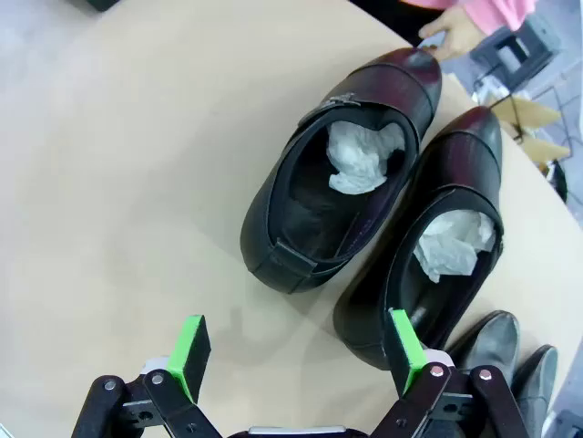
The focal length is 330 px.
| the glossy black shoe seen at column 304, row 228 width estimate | 0.074 m. |
